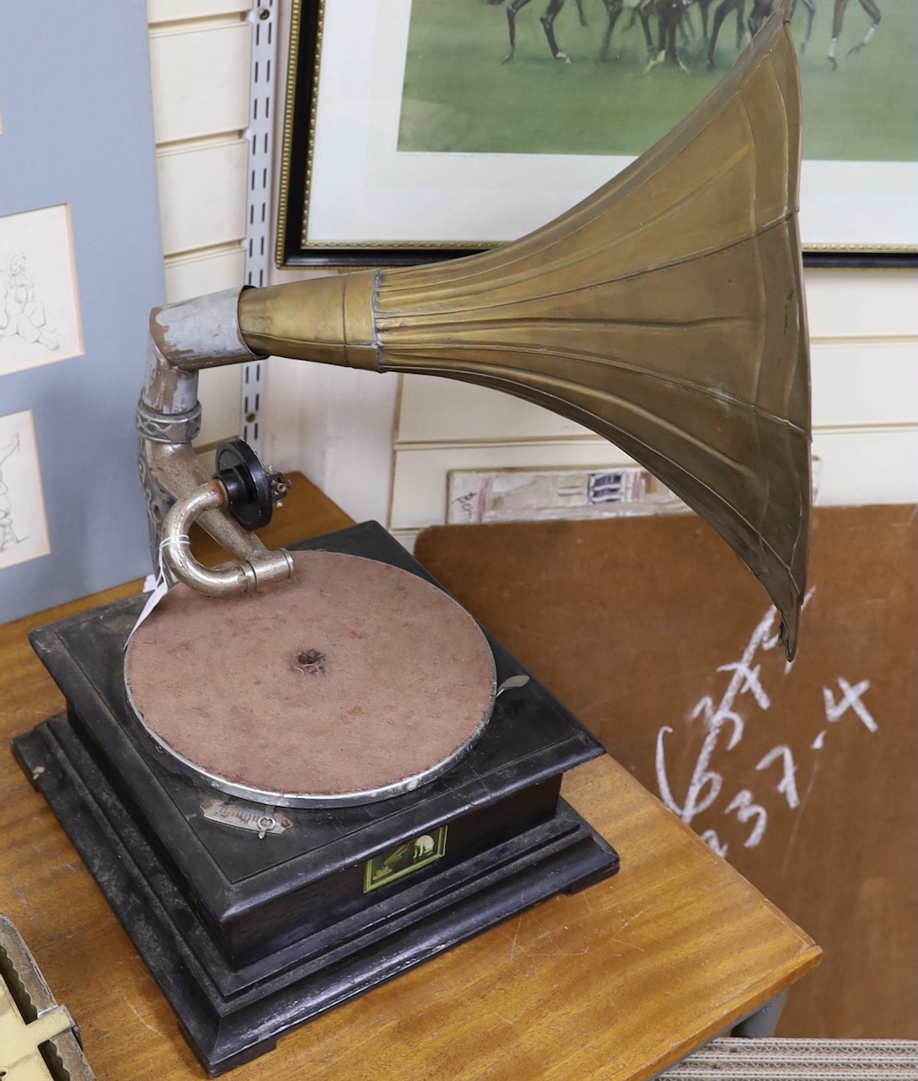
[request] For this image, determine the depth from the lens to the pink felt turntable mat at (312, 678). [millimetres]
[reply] ~1281 millimetres
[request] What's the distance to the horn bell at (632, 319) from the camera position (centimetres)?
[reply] ~121.7 centimetres
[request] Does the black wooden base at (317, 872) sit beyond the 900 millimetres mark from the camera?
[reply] Yes
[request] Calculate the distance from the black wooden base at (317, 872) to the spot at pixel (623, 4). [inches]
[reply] ~30.3 inches
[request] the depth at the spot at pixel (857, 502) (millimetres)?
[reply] ~1914 millimetres
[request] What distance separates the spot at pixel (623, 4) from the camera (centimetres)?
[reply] ~149.5 centimetres
